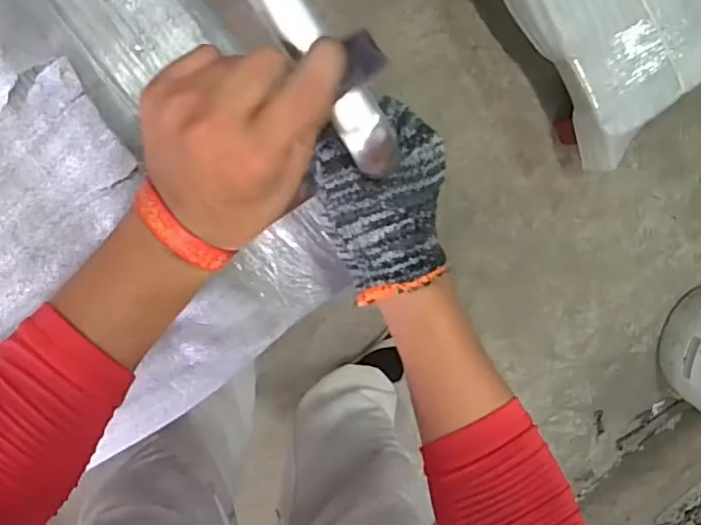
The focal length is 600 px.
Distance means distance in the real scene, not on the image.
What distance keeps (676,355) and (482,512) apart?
125.4cm

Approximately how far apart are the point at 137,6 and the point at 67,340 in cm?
22.2

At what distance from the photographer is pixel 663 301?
1407 millimetres

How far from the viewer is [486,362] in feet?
1.191

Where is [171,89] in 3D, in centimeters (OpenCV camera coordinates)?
(-8.3, -8.1, 26.4)

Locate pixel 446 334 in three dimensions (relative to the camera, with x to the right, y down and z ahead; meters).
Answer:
(0.057, 0.042, 0.351)

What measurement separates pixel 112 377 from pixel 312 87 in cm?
17.2

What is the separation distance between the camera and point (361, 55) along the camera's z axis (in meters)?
0.258

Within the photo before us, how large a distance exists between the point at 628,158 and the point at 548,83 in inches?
11.49

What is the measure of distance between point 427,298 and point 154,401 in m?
0.222

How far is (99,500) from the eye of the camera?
64.3 centimetres

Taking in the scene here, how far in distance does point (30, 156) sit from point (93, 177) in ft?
0.169

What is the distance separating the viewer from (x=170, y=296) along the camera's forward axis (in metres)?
0.295

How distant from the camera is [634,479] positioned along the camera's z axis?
4.763ft

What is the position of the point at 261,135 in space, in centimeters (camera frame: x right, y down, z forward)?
(-3.6, -5.2, 24.1)

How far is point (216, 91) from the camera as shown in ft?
0.830

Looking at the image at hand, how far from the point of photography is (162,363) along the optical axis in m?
0.420

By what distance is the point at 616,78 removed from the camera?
100.7 centimetres
